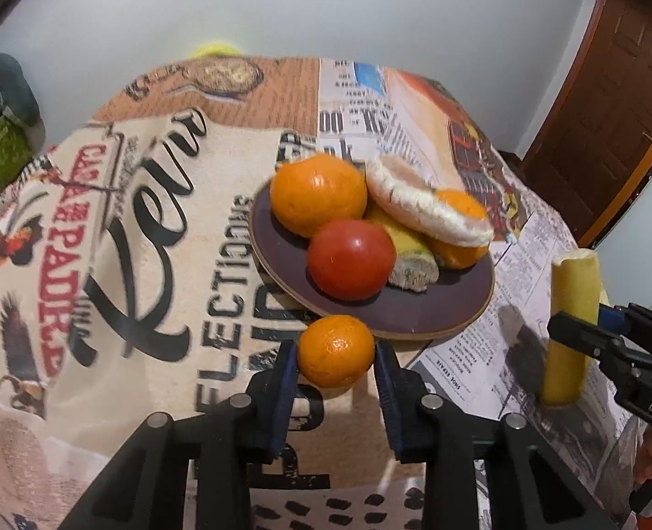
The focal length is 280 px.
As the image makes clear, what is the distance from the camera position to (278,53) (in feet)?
3.04

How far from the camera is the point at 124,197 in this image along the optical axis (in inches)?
6.73

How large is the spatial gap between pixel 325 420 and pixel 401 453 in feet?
0.27

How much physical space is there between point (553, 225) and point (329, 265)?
34.0 cm

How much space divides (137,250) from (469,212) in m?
0.24

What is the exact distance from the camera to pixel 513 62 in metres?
1.09

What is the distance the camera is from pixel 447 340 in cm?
17.1

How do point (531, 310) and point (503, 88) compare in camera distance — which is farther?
point (503, 88)

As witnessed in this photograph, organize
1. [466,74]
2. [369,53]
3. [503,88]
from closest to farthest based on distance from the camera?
[369,53], [466,74], [503,88]

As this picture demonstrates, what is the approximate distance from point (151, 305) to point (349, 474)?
0.496ft

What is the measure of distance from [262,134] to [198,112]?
8.2 cm

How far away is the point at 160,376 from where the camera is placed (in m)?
0.13

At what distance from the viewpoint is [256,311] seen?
0.541 feet

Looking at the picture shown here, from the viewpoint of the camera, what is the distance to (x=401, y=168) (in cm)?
19.2

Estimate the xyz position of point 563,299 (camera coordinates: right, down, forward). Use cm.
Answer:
(13.9, 1.9, 12.1)

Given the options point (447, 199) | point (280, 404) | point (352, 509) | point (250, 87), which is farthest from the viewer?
point (250, 87)

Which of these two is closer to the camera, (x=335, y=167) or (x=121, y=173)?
(x=335, y=167)

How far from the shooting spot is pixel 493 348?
172mm

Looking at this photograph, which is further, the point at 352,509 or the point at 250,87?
the point at 250,87

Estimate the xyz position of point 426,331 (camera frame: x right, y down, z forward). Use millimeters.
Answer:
(57, 38, 150)

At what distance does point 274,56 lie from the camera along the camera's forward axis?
933mm

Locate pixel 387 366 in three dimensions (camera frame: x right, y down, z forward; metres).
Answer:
(0.022, 0.036, 0.095)

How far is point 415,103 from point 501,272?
0.31 m
